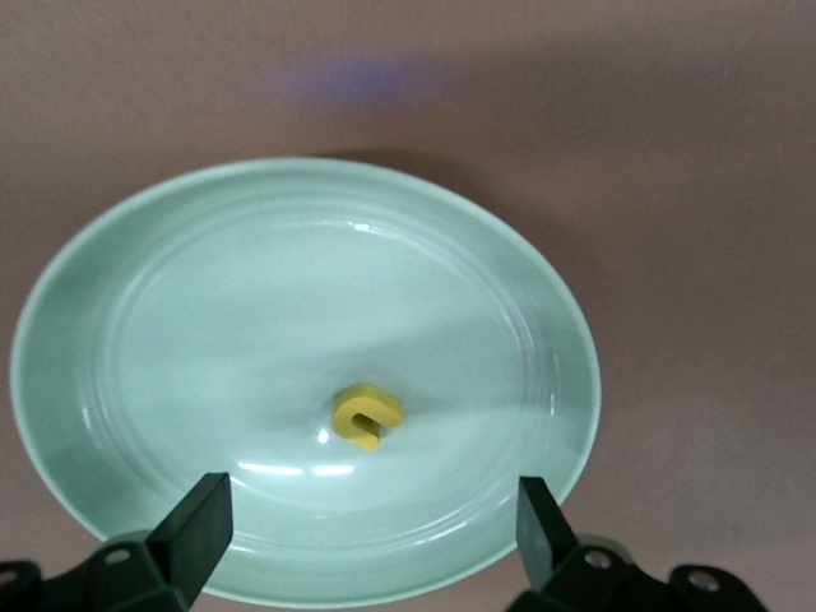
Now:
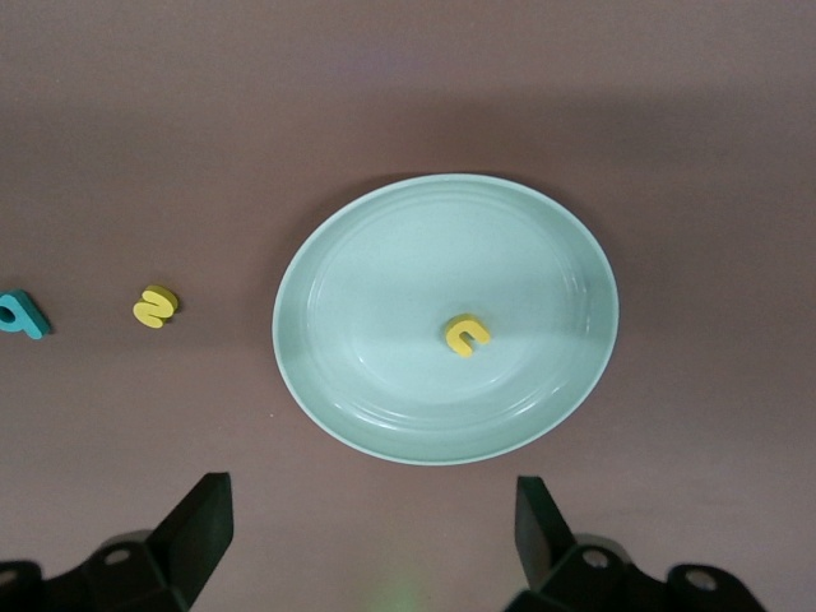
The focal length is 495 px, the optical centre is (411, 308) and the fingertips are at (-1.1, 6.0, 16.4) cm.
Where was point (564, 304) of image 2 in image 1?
[513, 354]
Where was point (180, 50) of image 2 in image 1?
out of view
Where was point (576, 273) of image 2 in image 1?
[524, 309]
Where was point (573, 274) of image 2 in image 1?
[517, 309]
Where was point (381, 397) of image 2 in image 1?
[244, 512]
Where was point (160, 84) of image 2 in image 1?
out of view
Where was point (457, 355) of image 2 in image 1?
[354, 446]
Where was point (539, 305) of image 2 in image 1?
[474, 359]
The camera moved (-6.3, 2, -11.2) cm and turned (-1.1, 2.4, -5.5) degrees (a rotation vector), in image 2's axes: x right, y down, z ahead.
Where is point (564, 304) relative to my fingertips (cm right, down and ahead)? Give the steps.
Same point in image 1: (513, 354)
Lens distortion: small
Without the rotation = (513, 354) rotated by (1.1, -2.4, 5.5) degrees = (487, 353)
Parallax in x = 487 - 564 = -77 px
Pixels from centre = 487 - 411 = 76 px
Depth = (focal length * move right - pixels from centre * move ahead) / parallax = (495 * (-6.3) - 76 * (-11.2)) / (-77) = (-3118.5 - (-851.2)) / (-77) = -2267.3 / (-77) = 29.4 cm
Right of the camera = (x - centre x) * depth / focal length = (564 - 411) * 29.4 / 495 = 9.1 cm
Down from the camera = (y - centre y) * depth / focal length = (304 - 308) * 29.4 / 495 = -0.2 cm
From the fingertips = (right, down, depth) - fingertips = (9.1, -0.2, 29.4) - (-1.1, 6.0, 16.4) = (10.2, -6.2, 13.0) cm
Would the fingertips close on that exact spot? no
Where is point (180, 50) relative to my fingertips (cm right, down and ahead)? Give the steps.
Same point in image 1: out of view, so can't triangulate
Depth by eye ≈ 22.8 cm
Right of the camera ≈ -10.8 cm
Down from the camera ≈ -12.0 cm
From the fingertips = (right, down, depth) - fingertips = (-10.8, -12.0, 22.8) - (-1.1, 6.0, 16.4) = (-9.7, -18.0, 6.4) cm
Would the fingertips close on that exact spot? no
